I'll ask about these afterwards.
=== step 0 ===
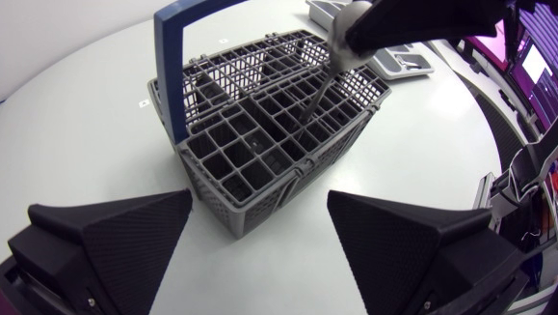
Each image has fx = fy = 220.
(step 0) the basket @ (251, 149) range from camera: 5.7 in.
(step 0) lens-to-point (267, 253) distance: 8.8 in.
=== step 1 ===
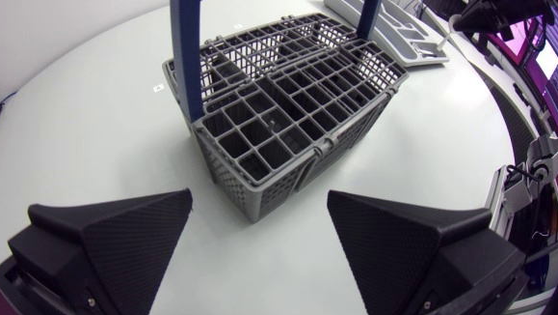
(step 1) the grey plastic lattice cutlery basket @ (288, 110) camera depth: 6.5 in.
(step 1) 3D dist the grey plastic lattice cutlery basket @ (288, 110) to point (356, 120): 2.1 in.
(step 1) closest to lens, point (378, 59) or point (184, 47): Point (184, 47).
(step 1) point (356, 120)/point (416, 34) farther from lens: Point (416, 34).
